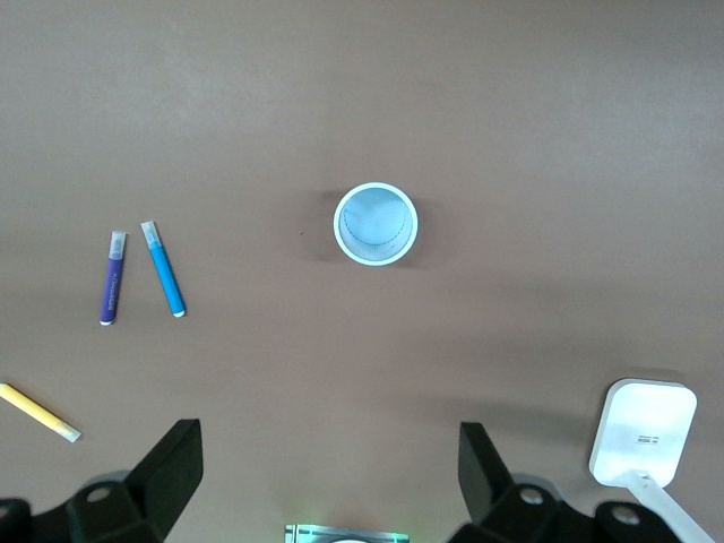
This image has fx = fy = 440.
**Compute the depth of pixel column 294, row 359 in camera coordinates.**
Roughly 0.615 meters

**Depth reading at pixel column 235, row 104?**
Roughly 0.535 meters

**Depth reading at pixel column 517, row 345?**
Roughly 0.605 meters

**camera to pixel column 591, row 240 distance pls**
Roughly 0.568 meters

